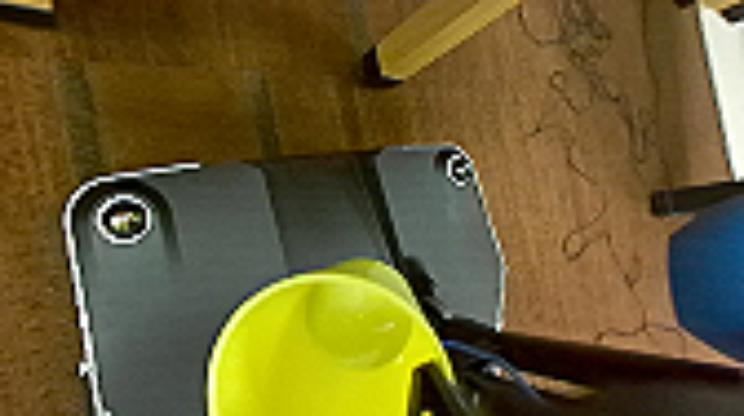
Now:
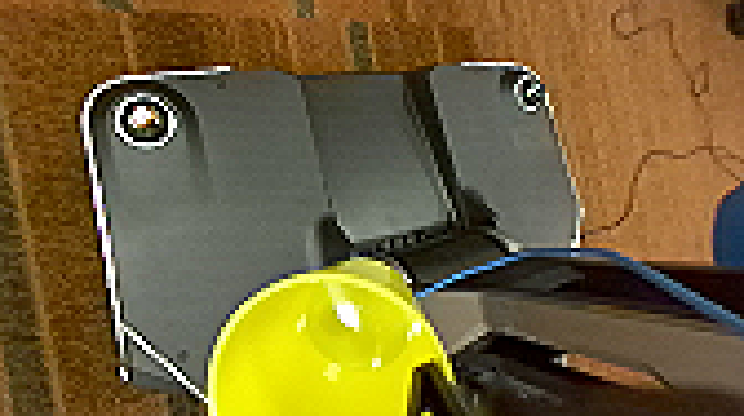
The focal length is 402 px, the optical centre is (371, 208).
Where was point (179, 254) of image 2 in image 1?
[155, 339]
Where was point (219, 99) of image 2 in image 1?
[191, 192]
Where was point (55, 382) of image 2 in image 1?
out of view
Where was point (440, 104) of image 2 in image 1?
[386, 186]
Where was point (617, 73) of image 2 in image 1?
[535, 132]
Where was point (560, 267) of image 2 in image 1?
[480, 348]
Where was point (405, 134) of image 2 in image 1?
[355, 211]
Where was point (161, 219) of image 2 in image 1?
[139, 308]
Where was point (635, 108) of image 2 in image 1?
[550, 163]
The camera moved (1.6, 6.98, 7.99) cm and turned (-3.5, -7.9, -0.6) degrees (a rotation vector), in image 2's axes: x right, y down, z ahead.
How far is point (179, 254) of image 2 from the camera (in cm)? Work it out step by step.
Match in image 1: (155, 339)
Lens distortion: small
Without the rotation = (155, 339) rotated by (3.5, 7.9, 0.6) degrees = (224, 304)
Disparity in y = 304 - 254 = 50 px
Pixels from centre = 304 - 208 = 96 px
Depth = (focal length × move down - pixels from centre × move ahead) / disparity = (402 × 6.98 - 96 × 7.99) / 50 = (2805.96 - 767.04) / 50 = 2038.92 / 50 = 40.8 cm
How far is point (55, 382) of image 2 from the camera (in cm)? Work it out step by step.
Match in image 1: out of view, so can't triangulate
Estimated depth ≈ 59.0 cm
